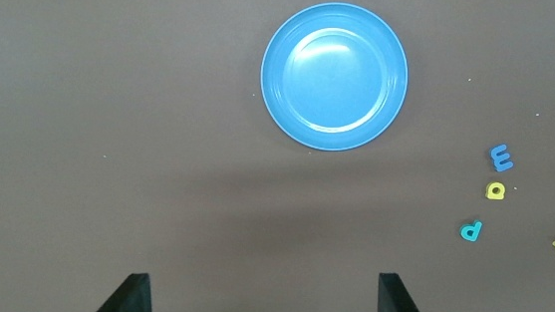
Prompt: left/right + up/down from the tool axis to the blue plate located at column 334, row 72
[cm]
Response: Right by 7.1 centimeters, then up by 11.7 centimeters

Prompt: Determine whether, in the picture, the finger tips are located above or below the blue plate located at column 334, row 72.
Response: Below

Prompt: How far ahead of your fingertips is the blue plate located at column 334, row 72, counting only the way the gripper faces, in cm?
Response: 38.3 centimeters

